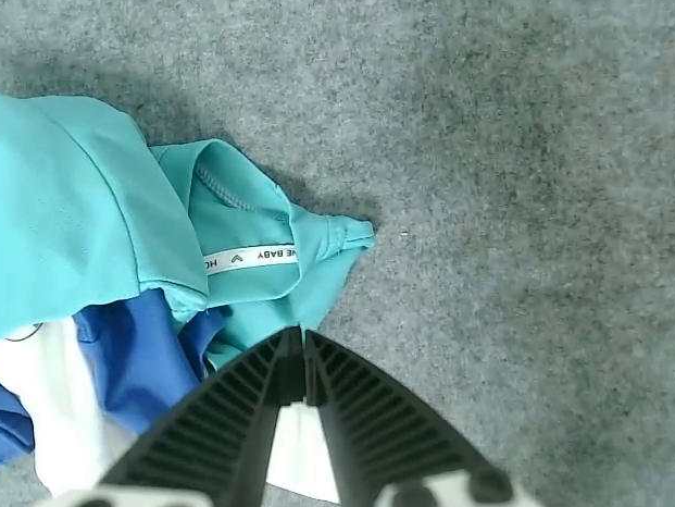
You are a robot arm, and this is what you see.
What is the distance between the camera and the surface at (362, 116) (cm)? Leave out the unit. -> 25.4
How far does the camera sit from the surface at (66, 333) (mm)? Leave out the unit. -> 192
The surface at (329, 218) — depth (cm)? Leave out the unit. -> 23.9
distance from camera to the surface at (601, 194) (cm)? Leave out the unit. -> 24.8
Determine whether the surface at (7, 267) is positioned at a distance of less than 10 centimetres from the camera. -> no
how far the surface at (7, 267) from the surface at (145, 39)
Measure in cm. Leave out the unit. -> 14.5
